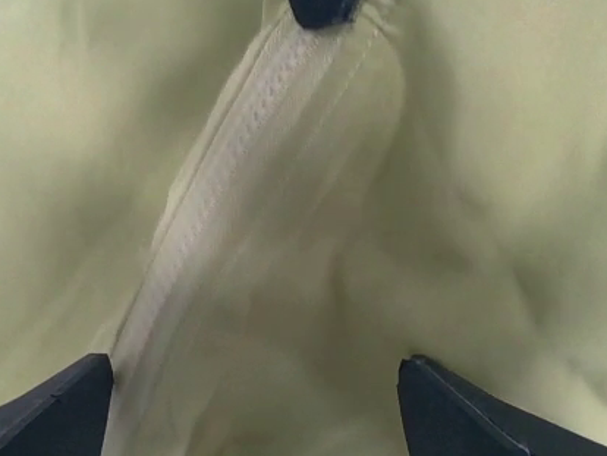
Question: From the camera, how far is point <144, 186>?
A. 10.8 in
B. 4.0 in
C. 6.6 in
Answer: C

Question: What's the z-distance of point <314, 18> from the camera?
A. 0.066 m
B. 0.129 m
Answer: B

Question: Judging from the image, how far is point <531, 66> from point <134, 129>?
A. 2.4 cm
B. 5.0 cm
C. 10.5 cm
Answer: C

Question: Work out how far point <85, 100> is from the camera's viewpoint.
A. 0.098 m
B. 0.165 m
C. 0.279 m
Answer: B

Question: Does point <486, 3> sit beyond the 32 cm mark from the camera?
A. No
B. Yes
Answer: A

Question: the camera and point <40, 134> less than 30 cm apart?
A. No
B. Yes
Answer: B

